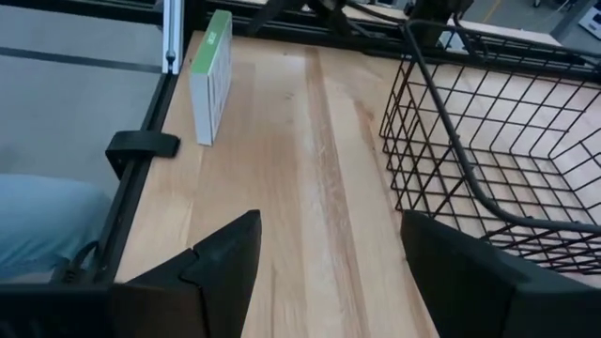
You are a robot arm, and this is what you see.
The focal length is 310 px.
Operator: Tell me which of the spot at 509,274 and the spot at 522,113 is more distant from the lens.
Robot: the spot at 522,113
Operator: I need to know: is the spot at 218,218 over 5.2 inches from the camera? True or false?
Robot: true
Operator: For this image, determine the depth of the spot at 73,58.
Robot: 60 inches
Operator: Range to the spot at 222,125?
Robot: 13 inches
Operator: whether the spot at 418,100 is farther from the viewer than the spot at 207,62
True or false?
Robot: true
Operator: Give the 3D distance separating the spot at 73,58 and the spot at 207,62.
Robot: 68 inches
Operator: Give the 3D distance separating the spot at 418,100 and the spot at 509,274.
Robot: 16 inches
